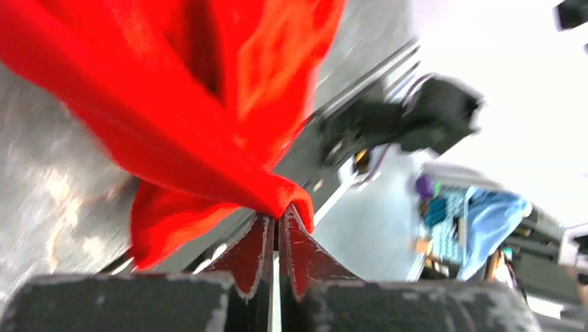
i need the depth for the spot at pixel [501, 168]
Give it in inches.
Approx. 17.1 inches.
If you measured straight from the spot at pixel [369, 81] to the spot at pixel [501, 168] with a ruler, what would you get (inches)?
Approx. 8.7 inches.
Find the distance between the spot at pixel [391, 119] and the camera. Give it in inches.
Approx. 18.2 inches.
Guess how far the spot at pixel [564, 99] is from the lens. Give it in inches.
Approx. 25.1 inches.
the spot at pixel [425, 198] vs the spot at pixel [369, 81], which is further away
The spot at pixel [425, 198].
